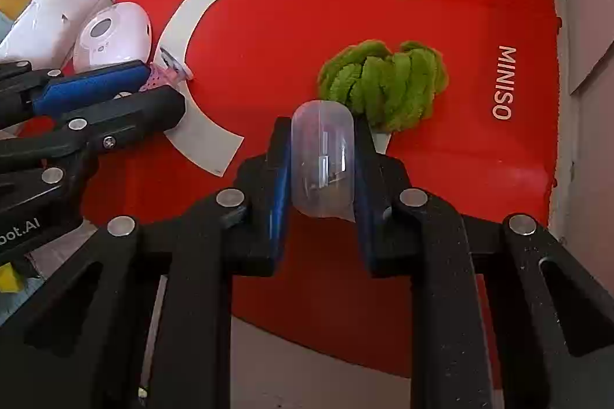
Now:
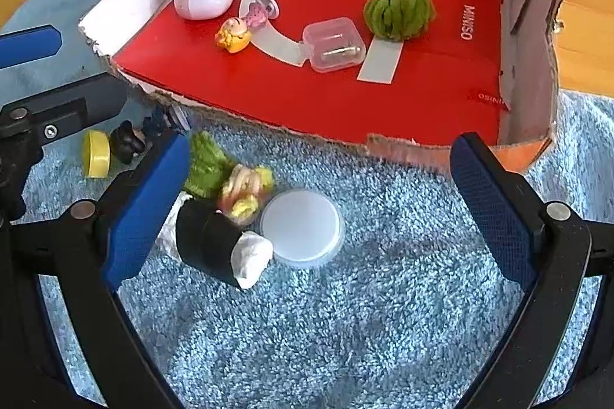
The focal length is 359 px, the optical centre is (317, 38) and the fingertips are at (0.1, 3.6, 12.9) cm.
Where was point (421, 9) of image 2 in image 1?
[417, 86]
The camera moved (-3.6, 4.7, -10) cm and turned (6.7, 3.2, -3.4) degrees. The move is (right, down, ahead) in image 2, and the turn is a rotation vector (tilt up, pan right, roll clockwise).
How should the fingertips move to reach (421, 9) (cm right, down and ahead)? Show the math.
Match in image 1: (417, 86)
Lens distortion: small
With the camera's turn undone = (417, 86) rotated by (-6.7, -3.2, 3.4) degrees = (393, 134)
Disparity in y = 134 - 9 = 125 px
Pixels from centre = 134 - 38 = 96 px
Depth = (focal length · move down - pixels from centre · move ahead) / disparity = (359 · 4.7 - 96 · (-10)) / 125 = (1687.3 - (-960)) / 125 = 2647.3 / 125 = 21.2 cm
Right of the camera ≈ 6.3 cm
Down from the camera ≈ -1.7 cm
Offset = (right, down, depth) - fingertips = (6.3, -1.7, 21.2) - (0.1, 3.6, 12.9) = (6.2, -5.3, 8.3) cm
Would the fingertips close on that exact spot? no
